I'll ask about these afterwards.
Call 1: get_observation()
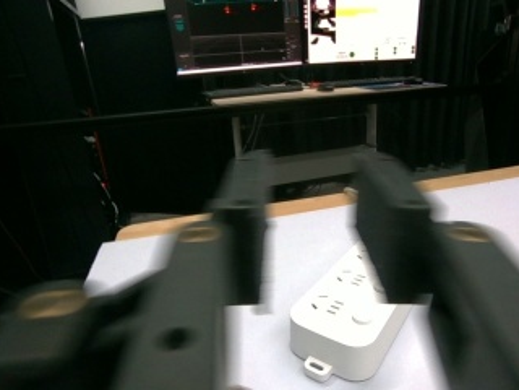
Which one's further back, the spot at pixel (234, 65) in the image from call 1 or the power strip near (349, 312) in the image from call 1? the spot at pixel (234, 65) in the image from call 1
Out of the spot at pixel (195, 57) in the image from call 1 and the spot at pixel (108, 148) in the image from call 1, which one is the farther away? the spot at pixel (108, 148) in the image from call 1
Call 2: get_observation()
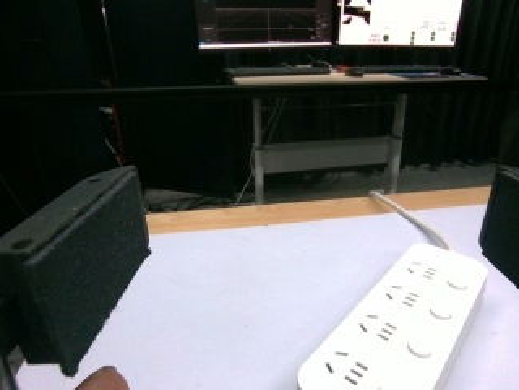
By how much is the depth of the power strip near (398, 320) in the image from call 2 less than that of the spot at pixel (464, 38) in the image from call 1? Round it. 7 feet
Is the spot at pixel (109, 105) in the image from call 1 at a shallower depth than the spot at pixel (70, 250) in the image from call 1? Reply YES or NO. NO
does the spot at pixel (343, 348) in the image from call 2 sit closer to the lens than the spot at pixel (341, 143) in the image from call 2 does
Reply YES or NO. YES
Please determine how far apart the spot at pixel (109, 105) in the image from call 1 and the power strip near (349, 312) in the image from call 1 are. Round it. 7 feet
